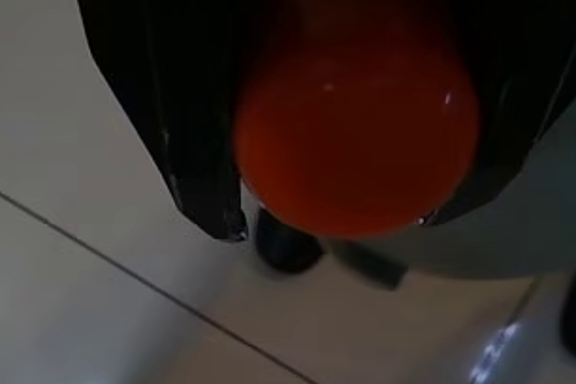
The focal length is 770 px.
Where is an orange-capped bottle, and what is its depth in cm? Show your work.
Location: (356, 127)
Endpoints: (245, 49), (458, 49)
Apparent span = 458 - 245 = 213 px
True span ≈ 2.1 cm
Depth = focal length × true span / apparent span = 770 × 2.1 / 213 = 7.6 cm
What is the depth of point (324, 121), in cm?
7.3
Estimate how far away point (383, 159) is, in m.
0.075
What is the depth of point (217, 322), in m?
0.618
